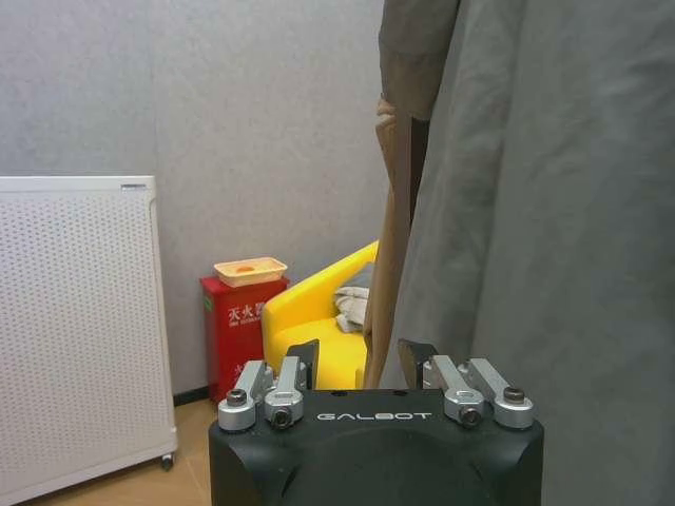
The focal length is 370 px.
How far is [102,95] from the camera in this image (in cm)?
124.5

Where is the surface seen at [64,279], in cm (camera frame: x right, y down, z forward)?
(-75.5, 7.3, 105.2)

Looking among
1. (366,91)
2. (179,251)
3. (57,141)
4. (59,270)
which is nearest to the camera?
(59,270)

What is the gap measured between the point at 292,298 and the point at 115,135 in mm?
869

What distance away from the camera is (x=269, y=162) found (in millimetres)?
1565

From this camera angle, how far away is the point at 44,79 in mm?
1161

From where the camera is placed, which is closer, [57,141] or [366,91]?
[57,141]

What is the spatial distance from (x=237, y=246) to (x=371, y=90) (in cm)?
96.6

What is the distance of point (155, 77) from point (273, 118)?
0.458m

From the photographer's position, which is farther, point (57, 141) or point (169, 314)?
point (169, 314)

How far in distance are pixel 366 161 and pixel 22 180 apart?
1321 mm

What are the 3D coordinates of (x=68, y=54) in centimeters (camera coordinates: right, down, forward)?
(-83.6, -64.7, 117.8)

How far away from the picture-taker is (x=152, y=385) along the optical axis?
121.6 cm

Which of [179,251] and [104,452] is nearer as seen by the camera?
[104,452]

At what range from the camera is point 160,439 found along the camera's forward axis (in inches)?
49.36

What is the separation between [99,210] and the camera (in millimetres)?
1072

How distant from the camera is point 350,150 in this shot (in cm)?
174.1

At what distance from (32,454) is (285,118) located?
1442 millimetres

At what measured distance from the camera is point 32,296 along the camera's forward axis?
3.346 feet

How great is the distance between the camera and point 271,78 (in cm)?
151.0

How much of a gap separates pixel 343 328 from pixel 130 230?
78.8 centimetres

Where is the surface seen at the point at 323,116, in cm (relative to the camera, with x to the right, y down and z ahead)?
(-1.7, -61.5, 164.4)

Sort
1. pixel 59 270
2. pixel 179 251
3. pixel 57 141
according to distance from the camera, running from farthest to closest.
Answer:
pixel 179 251 > pixel 57 141 > pixel 59 270
